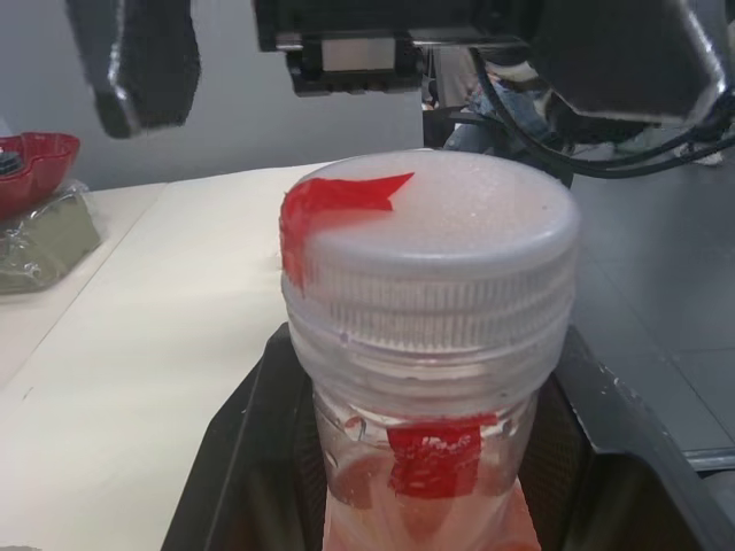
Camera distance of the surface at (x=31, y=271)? roughly 41.3 centimetres
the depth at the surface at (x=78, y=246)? roughly 46.8 centimetres
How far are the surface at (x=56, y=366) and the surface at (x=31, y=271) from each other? roughly 12.9 centimetres
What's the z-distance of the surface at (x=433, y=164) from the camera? roughly 6.9 centimetres
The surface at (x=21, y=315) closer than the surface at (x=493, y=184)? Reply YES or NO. NO
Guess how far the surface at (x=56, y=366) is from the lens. roughly 33.7 centimetres
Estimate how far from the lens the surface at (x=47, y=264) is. roughly 42.5 centimetres
